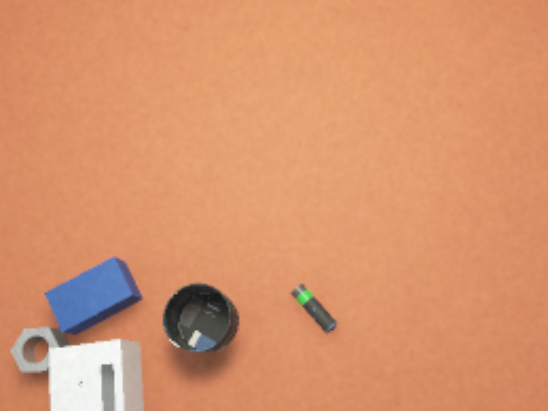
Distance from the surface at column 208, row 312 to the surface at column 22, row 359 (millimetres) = 167
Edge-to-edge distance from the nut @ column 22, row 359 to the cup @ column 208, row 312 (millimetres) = 102
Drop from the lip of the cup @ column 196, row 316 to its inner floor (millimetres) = 43
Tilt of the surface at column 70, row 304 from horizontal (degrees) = 0
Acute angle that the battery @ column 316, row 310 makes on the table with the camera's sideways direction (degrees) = 50
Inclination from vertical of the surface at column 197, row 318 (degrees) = 90
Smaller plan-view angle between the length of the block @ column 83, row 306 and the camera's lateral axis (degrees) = 27
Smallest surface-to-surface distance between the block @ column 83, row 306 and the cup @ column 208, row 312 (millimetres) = 39
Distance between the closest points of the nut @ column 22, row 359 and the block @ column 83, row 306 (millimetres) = 10
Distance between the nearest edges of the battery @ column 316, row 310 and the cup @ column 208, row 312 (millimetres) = 53
